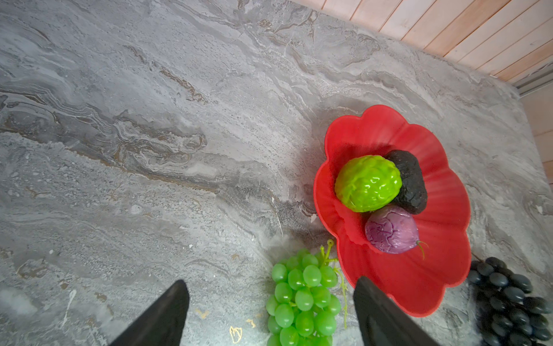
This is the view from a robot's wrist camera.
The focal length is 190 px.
<question>Which vertical rule-of-thirds line is the bumpy lime-green ball nearer to: right or left?
A) left B) right</question>
<answer>B)</answer>
<question>Suppose the image is cut down the middle and the two halves trade places. Would the bumpy lime-green ball then sit in the left-hand half?
A) no B) yes</question>
<answer>B)</answer>
